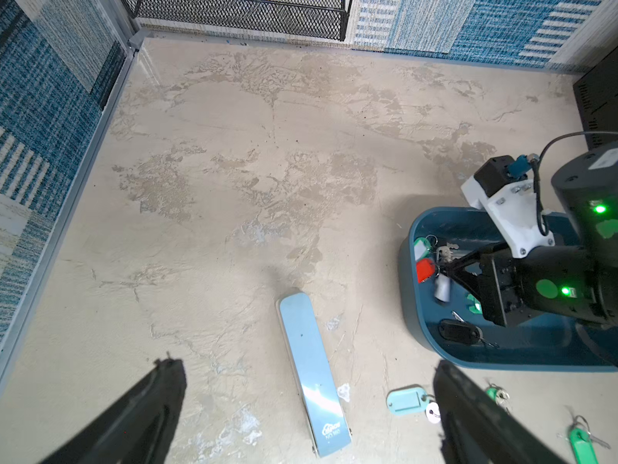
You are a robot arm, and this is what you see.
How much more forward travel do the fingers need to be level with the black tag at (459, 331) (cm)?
17.0 cm.

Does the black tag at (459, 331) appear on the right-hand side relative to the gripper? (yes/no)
Yes.

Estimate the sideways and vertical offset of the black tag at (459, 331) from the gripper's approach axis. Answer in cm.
18.6 cm right and 16.8 cm down.

